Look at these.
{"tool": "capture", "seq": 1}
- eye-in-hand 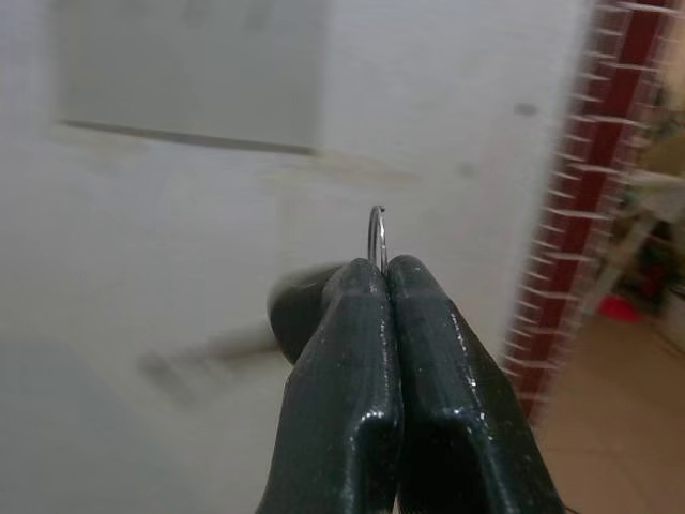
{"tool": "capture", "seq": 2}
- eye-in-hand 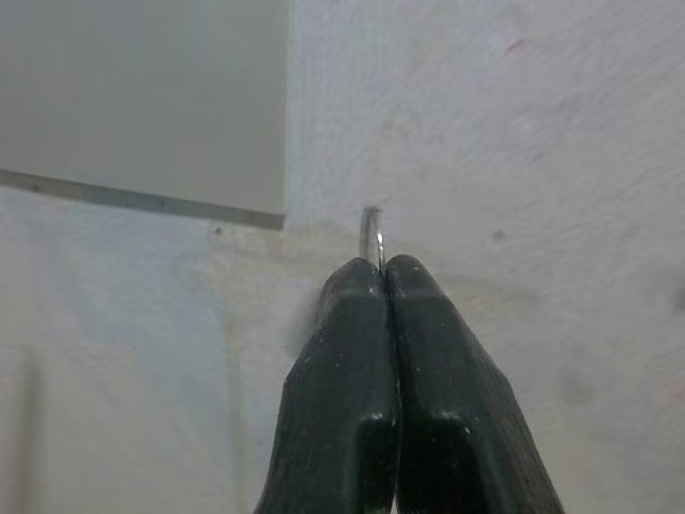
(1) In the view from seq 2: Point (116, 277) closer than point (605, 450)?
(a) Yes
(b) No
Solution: b
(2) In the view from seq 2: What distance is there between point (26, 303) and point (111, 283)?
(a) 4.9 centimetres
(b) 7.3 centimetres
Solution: b
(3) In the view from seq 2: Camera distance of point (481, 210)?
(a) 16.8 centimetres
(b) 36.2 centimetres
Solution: a
